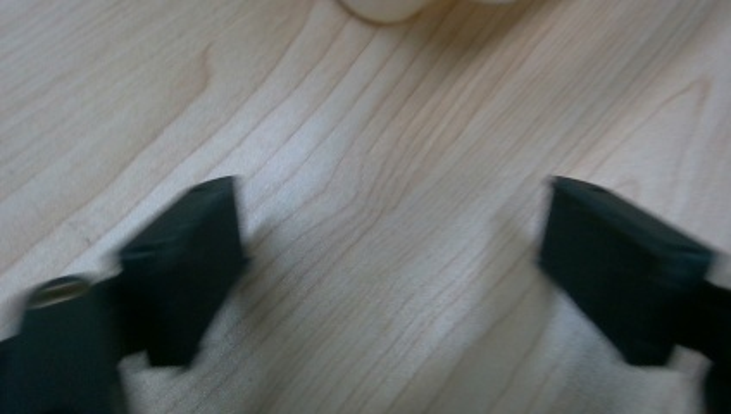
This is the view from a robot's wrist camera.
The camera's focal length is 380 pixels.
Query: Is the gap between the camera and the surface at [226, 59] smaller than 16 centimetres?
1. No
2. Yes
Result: 2
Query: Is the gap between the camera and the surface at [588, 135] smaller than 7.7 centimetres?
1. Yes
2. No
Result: 2
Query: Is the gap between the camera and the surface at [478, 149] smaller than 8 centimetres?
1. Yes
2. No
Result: 2
